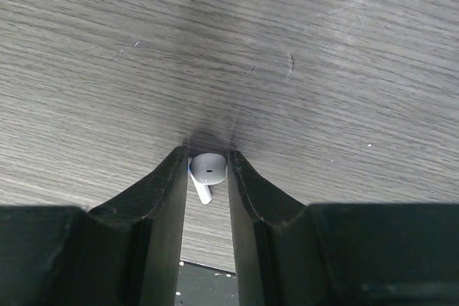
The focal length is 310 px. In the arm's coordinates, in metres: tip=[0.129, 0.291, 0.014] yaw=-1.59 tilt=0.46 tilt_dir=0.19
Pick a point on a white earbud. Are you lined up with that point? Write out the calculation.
White earbud: at (207, 167)
Going straight down, the gripper lands at: (205, 156)
Error right in the picture ≈ 0.002 m
Error up in the picture ≈ -0.003 m
Picture right, in the arm's axes = (cos(yaw), sin(yaw)) = (cos(-1.59), sin(-1.59)) = (-0.019, -1.000)
Picture up, in the arm's axes = (-sin(yaw), cos(yaw)) = (1.000, -0.019)
Move = error right × picture right + error up × picture up = 0.002 × (-0.019, -1.000) + (-0.003) × (1.000, -0.019) = (-0.003, -0.002) m
New position = tip + move = (0.129, 0.291) + (-0.003, -0.002) = (0.126, 0.289) m
Length of the move = √((-0.003)² + (-0.002)²) = 0.004 m
Lined up (within 0.02 m)? 0.004 < 0.02, so yes
